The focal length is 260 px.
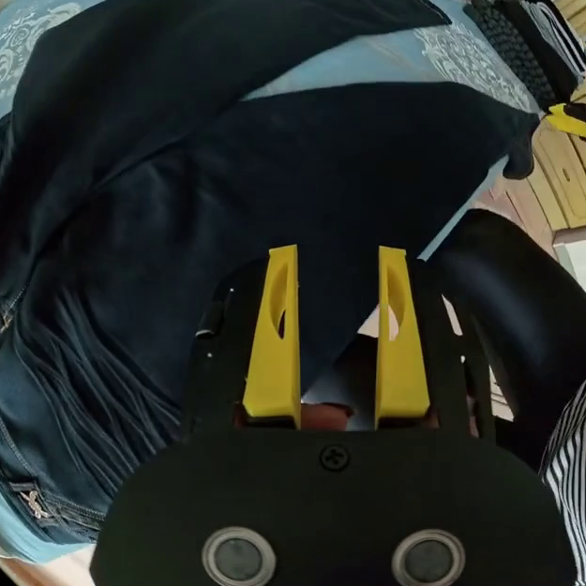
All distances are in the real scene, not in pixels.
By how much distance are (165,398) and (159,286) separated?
3.51 inches

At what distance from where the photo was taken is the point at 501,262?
260 mm

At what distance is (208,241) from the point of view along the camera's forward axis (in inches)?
8.15

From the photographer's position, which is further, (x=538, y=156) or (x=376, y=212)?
(x=538, y=156)

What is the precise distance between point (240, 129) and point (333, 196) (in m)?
0.109

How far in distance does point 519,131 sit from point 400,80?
0.239 metres

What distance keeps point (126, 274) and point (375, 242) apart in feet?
0.713

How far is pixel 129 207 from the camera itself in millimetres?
192

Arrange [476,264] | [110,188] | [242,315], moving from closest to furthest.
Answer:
[242,315] < [110,188] < [476,264]

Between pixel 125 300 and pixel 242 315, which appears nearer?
pixel 242 315

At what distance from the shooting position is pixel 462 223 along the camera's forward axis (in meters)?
0.284

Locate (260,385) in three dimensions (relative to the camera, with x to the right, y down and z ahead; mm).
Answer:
(-10, 26, 73)

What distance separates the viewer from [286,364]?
0.251 ft

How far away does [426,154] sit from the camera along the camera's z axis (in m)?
0.247

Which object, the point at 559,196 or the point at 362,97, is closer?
the point at 362,97

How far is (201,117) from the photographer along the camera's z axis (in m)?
0.208

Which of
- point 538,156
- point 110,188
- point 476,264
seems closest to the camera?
point 110,188

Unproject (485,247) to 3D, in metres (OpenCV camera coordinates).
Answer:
(0.239, -0.051, 0.270)

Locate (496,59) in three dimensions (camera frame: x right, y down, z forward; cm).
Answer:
(47.9, -56.3, 34.2)

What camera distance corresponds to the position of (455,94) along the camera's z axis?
0.837ft

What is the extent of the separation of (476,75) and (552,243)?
4.813ft

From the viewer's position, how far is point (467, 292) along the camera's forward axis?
0.998ft

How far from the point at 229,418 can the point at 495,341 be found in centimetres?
36.8
